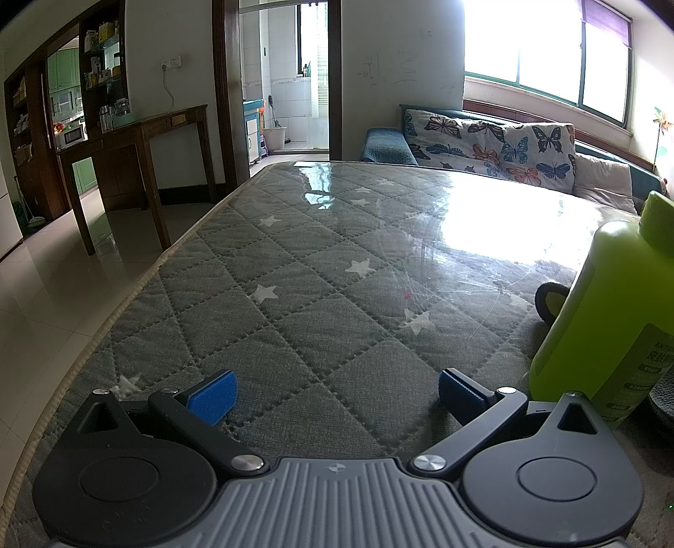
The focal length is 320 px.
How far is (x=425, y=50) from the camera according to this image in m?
1.413

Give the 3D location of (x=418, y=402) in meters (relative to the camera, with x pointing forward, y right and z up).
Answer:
(0.144, 0.039, -0.052)

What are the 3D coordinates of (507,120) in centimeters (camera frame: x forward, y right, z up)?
(175.7, 122.3, 127.6)

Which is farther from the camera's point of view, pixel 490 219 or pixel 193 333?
pixel 490 219

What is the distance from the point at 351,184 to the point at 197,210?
2060 millimetres

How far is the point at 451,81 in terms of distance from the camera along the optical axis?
4.970ft

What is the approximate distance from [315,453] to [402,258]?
17.2cm

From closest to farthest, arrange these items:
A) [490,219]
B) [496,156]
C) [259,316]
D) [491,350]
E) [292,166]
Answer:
[491,350]
[259,316]
[490,219]
[292,166]
[496,156]

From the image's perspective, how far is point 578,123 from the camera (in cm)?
187.5

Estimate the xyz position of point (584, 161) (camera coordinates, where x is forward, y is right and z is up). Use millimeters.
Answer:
(1406, 1581, 873)

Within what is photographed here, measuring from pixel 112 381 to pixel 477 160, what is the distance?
1.800 meters

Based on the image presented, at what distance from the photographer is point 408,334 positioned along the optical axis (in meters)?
0.182

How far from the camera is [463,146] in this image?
4.865 feet

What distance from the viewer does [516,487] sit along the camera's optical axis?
0.047 meters

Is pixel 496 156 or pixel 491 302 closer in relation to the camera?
pixel 491 302

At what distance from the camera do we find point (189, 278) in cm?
22.9

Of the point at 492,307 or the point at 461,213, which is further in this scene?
the point at 461,213

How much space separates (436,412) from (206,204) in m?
2.419

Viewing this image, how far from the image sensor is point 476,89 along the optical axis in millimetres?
1965

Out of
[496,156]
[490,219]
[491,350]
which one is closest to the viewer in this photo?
[491,350]

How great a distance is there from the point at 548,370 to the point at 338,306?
0.132m

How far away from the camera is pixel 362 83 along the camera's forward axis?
160.3cm

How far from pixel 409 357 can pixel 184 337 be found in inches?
5.39
